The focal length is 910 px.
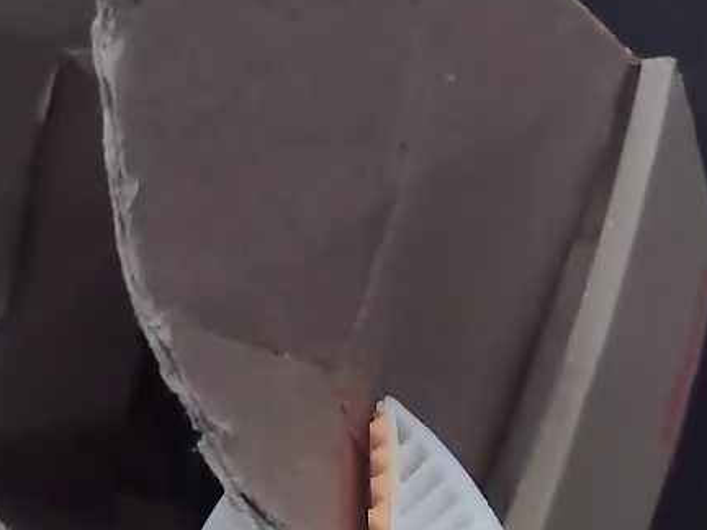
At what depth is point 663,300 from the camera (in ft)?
0.553

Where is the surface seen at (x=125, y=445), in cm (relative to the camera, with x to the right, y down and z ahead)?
(-7.4, 5.8, 28.1)

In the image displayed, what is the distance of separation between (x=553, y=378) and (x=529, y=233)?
2.3 centimetres

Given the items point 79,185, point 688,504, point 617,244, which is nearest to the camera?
point 617,244

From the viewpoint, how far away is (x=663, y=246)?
162mm

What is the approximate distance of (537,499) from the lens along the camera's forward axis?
0.129m

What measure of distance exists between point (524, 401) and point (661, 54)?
0.164 meters

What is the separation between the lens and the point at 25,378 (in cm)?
24.2

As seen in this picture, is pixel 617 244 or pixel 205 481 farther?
pixel 205 481

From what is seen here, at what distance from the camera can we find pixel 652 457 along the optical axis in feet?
0.602

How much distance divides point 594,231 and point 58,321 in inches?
6.47

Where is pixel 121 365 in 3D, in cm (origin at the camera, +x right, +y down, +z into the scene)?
(-7.3, 3.2, 27.6)

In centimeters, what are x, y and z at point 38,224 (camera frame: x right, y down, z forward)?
(-8.7, -1.2, 23.7)

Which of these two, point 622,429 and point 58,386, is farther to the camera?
point 58,386

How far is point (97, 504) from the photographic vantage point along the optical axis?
26.9 cm

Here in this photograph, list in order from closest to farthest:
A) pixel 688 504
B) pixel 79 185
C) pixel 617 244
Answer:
pixel 617 244 → pixel 688 504 → pixel 79 185

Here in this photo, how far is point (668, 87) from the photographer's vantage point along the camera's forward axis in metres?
0.151

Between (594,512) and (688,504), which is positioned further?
(688,504)

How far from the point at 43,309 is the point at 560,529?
167mm

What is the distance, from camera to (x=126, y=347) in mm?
277

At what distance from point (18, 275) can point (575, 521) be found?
16.5 centimetres

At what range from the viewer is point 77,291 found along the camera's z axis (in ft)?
0.836

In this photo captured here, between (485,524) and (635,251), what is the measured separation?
0.057 metres
